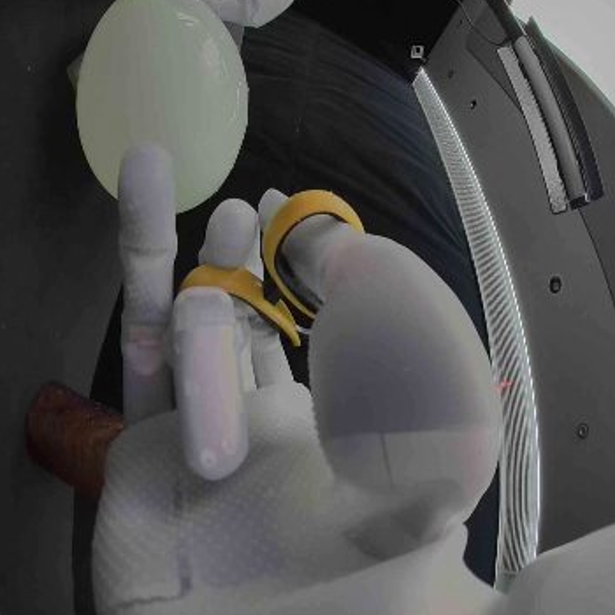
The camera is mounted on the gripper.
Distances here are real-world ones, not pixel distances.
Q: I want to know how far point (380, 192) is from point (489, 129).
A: 113.2 cm
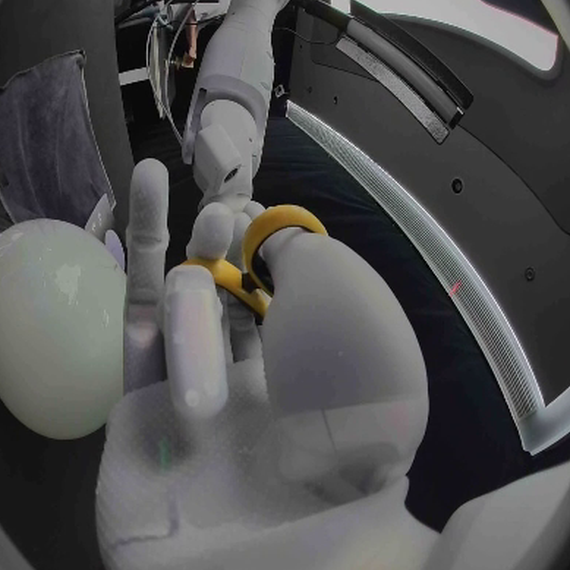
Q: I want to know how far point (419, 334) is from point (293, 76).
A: 279.0 cm
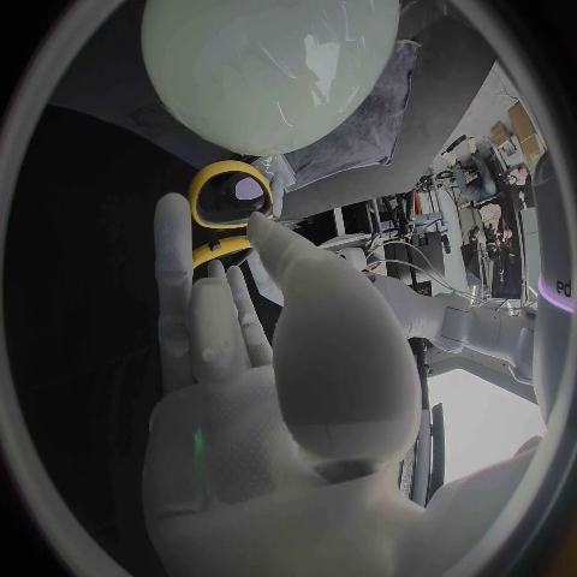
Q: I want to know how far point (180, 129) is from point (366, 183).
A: 51.0 cm
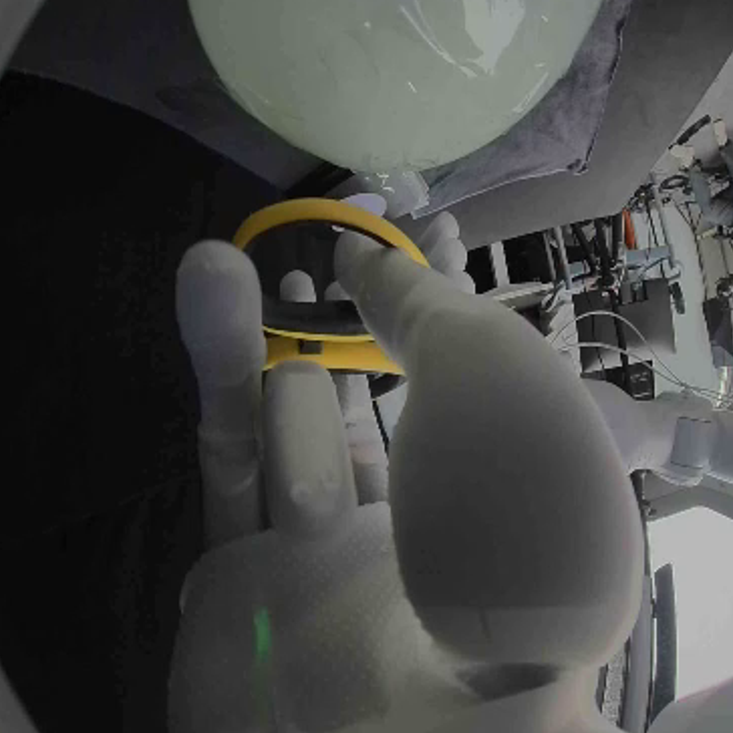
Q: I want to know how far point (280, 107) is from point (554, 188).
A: 50.0 cm
